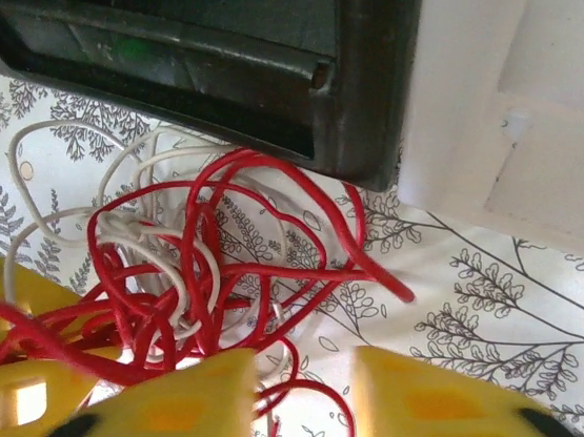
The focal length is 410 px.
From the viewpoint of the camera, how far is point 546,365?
0.329 ft

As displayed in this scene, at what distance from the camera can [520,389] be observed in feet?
0.34

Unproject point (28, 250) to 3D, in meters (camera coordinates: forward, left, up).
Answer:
(0.165, 0.105, -0.013)

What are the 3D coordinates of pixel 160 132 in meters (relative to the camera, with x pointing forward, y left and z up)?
(0.135, 0.043, 0.028)

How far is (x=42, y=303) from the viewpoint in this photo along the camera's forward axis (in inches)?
4.85

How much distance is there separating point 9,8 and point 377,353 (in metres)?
0.11

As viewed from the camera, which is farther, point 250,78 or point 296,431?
point 296,431

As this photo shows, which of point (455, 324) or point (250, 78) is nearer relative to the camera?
point (250, 78)

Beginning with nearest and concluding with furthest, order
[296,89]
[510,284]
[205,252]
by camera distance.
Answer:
[296,89] → [510,284] → [205,252]

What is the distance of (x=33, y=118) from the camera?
157 mm

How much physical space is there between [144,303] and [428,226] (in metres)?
0.09

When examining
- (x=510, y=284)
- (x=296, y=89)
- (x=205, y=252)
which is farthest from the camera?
(x=205, y=252)

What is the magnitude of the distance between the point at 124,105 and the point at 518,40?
0.10 meters

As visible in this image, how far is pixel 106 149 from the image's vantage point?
14.5 cm

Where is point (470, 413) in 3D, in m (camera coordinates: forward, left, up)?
(0.066, -0.029, -0.032)

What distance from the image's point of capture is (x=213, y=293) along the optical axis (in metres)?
0.12

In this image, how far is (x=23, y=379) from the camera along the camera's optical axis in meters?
0.11

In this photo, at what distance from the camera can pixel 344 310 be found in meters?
0.12

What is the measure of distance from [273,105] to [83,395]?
97 millimetres

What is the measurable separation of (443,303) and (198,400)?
0.07 meters

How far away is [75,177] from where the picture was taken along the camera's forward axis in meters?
0.15

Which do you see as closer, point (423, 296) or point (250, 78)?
point (250, 78)

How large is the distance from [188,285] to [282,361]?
0.04 m
